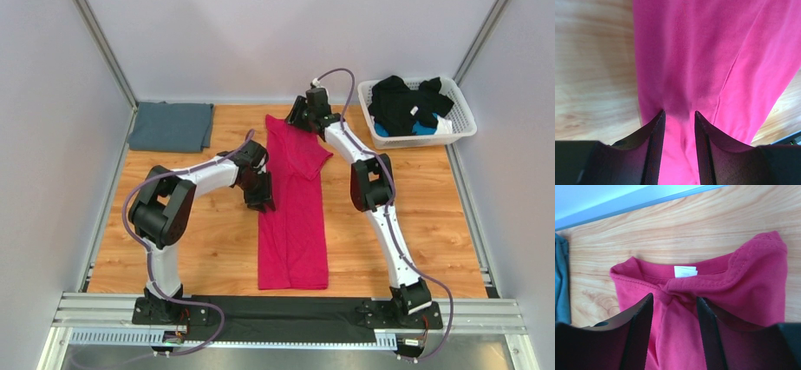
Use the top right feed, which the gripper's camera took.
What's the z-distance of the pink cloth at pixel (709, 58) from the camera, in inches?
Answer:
4.9in.
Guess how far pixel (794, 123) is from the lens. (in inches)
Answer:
I'd estimate 14.6in.
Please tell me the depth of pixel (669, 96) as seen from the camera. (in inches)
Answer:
It's about 5.3in away.
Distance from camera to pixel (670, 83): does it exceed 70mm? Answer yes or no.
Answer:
yes
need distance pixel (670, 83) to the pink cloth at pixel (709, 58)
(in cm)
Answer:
Estimated: 3.8cm.
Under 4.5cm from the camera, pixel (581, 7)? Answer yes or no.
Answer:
no
